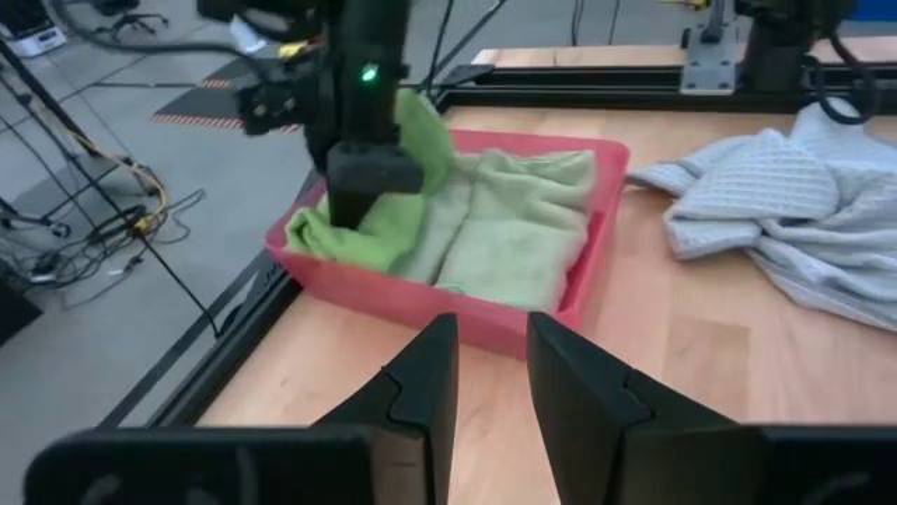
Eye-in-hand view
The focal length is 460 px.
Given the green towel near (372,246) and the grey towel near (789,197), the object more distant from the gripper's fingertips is the grey towel.
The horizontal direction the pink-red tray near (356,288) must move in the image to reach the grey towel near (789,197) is right.
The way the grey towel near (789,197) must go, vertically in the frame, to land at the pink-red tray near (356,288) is down.
